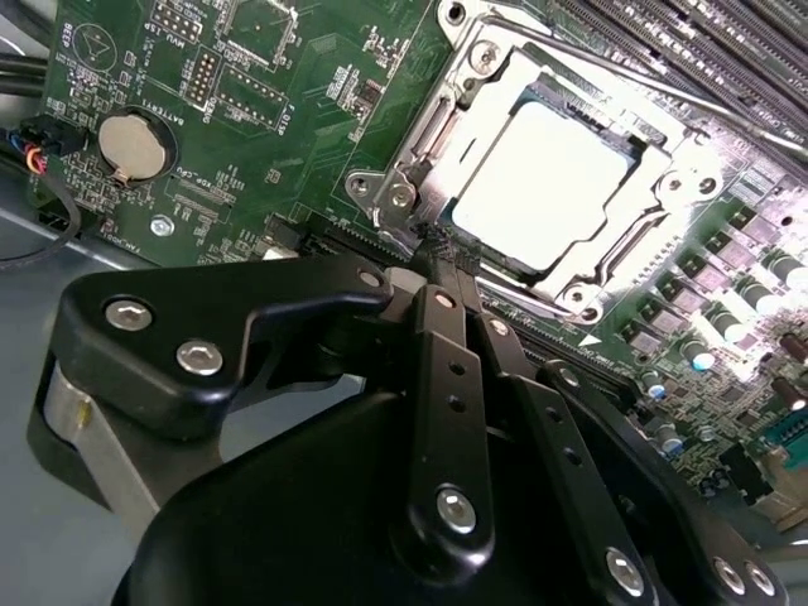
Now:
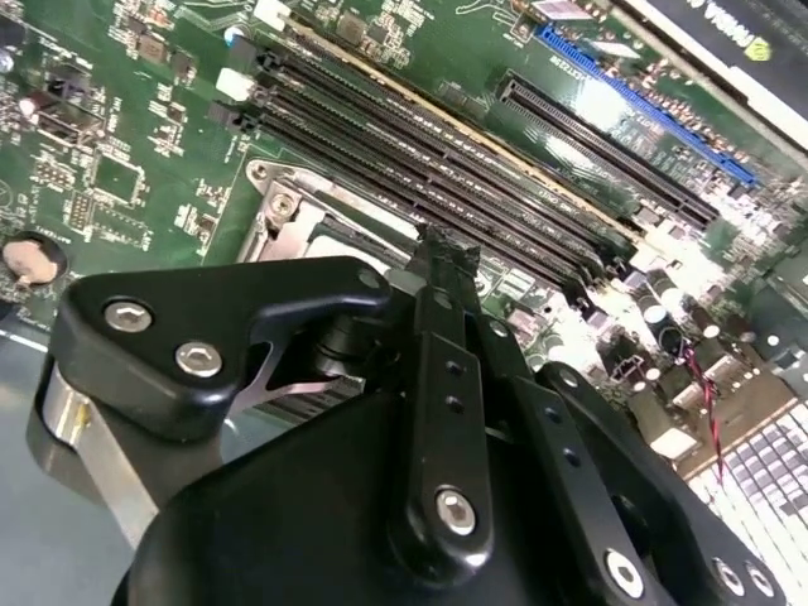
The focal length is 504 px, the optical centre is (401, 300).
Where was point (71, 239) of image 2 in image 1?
[185, 118]
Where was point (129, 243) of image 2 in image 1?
[261, 123]
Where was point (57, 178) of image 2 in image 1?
[180, 26]
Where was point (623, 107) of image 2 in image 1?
out of view
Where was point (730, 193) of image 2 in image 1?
out of view
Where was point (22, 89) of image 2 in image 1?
out of view
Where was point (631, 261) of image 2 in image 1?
out of view
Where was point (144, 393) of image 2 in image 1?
on the gripper
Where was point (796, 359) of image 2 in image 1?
out of view
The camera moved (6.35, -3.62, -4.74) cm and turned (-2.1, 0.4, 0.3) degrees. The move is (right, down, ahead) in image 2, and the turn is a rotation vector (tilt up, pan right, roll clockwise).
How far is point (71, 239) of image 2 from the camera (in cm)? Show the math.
Same point in image 1: (185, 118)
Lens distortion: small
Without the rotation = (185, 118) rotated by (2.1, -0.4, -0.3) degrees = (177, 97)
Shift in y = 97 - 239 = -142 px
Pixels from centre = 97 - 300 = -203 px
Depth = (focal length * move down - pixels from centre * move ahead) / shift = (504 * (-3.62) - (-203) * (-4.74)) / (-142) = (-1824.48 - 962.22) / (-142) = -2786.7 / (-142) = 19.6 cm
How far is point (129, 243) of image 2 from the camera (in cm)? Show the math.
Same point in image 1: (261, 123)
Lens distortion: small
Without the rotation = (261, 123) rotated by (2.1, -0.4, -0.3) degrees = (254, 102)
Shift in y = 102 - 243 = -141 px
Pixels from centre = 102 - 300 = -198 px
Depth = (focal length * move down - pixels from centre * move ahead) / shift = (504 * (-3.62) - (-198) * (-4.74)) / (-141) = (-1824.48 - 938.52) / (-141) = -2763 / (-141) = 19.6 cm
